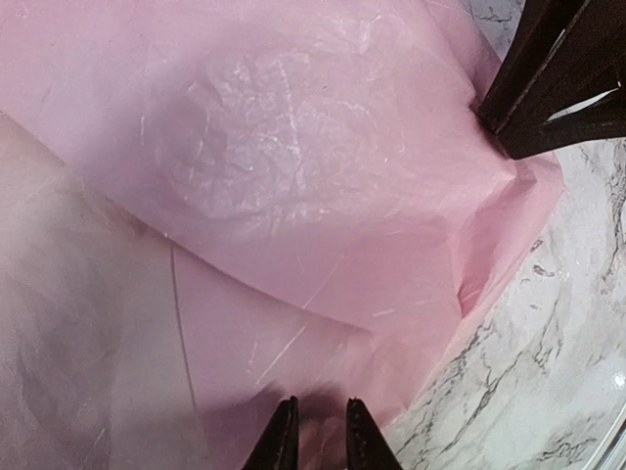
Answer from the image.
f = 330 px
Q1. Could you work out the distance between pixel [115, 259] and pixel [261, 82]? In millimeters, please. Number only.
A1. 77

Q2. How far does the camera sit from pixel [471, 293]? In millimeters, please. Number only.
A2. 100

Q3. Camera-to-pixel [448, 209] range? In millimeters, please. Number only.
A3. 106

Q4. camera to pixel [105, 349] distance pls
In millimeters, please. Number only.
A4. 93

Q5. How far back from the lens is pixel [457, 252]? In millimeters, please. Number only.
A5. 104

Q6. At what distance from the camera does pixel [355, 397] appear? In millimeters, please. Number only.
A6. 98

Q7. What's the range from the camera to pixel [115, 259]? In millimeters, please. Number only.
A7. 99

